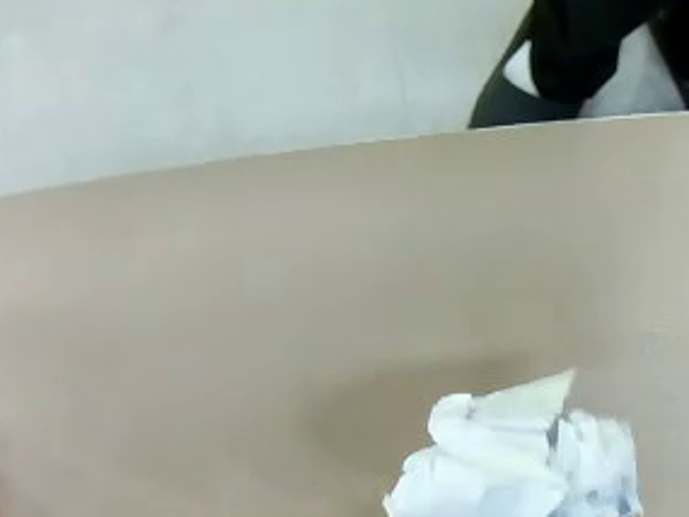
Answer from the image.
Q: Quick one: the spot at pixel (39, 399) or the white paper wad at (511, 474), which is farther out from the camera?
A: the spot at pixel (39, 399)
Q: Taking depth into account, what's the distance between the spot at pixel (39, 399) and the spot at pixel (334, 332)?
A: around 0.062 m
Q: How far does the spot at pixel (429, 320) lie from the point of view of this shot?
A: around 0.163 m
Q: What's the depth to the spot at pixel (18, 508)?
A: around 0.169 m
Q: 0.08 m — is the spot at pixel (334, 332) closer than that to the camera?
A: no
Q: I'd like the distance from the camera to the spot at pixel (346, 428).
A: around 0.164 m
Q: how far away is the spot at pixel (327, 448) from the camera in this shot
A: around 0.164 m
